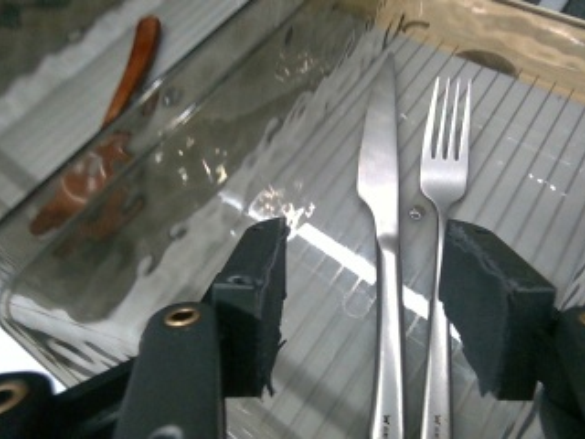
**Question:** Please compare the surface at <17, 64> and the steel fork seen at <443, 156> and say which is nearer to the camera.
**Answer:** the steel fork seen at <443, 156>

**Question:** What's the distance from my viewpoint to the surface at <121, 138>?
**Answer:** 15.1 centimetres

**Question:** Say the depth of the steel knife seen at <382, 183>.
**Answer:** 19.8 centimetres

**Question:** Now find how far the surface at <479, 160> is from the steel fork seen at <443, 156>.
**Answer:** 1.9 centimetres

**Question:** how far away is the surface at <121, 138> from the steel knife seen at <382, 183>
**Answer:** 11.9 centimetres

**Question:** What's the spatial distance between the surface at <293, 171> and the surface at <17, 64>?
**Answer:** 19.9 centimetres

**Question:** How far back from the lens is the surface at <456, 165>?
**Answer:** 20.0 centimetres

**Question:** How far do you reckon the surface at <529, 214> is from the surface at <370, 163>?
**Answer:** 8.2 centimetres

